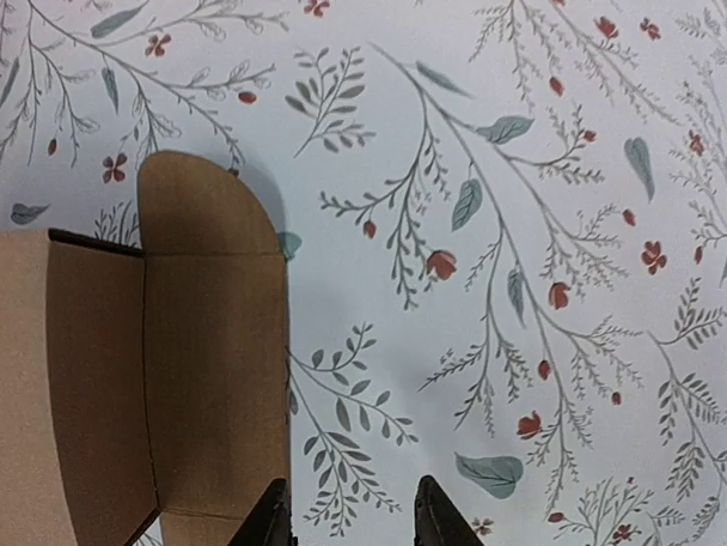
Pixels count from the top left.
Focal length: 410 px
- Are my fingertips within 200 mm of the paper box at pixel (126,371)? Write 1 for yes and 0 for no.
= 1
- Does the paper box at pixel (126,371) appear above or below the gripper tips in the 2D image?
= above
